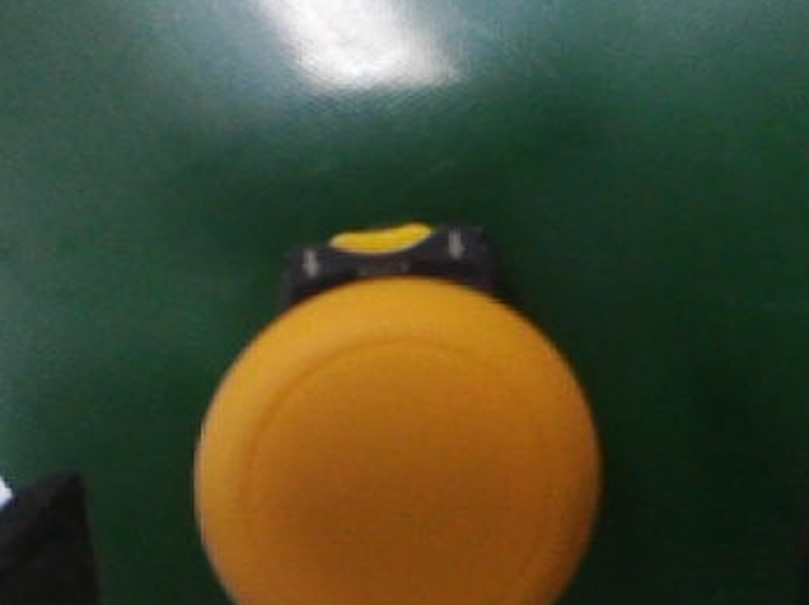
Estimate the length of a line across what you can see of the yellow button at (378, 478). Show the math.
Actual size ≈ 4.4 cm
Endpoints: (195, 478), (597, 478)
Size in the image = 597 - 195 = 402 px
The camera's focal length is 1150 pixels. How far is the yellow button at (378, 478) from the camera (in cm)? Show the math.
Distance from the camera = focal length · actual size / size in the image = 1150 · 4.4 / 402 = 12.6 cm
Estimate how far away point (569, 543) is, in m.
0.124
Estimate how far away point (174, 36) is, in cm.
17.7
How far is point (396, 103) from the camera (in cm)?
17.9
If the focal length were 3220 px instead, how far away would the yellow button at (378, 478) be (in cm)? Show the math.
Distance from the camera = focal length · actual size / size in the image = 3220 · 4.4 / 402 = 35.2 cm
